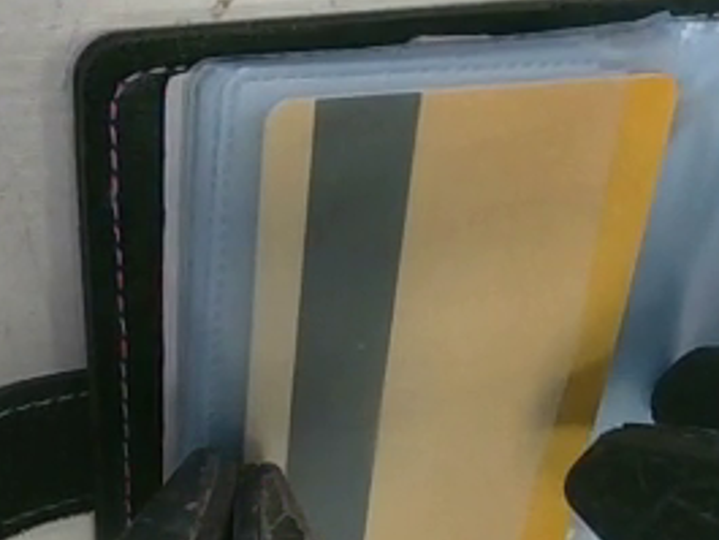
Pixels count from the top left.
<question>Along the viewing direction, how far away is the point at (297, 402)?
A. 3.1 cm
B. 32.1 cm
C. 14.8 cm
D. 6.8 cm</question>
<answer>C</answer>
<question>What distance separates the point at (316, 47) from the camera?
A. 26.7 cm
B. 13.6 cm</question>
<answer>B</answer>
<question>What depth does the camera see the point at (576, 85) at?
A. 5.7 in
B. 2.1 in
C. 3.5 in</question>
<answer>A</answer>
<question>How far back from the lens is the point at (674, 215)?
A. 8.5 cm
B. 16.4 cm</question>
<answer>B</answer>
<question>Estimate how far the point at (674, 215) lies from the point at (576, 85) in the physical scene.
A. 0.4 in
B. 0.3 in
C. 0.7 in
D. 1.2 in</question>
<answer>D</answer>
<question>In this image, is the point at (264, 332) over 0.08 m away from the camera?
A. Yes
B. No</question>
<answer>A</answer>
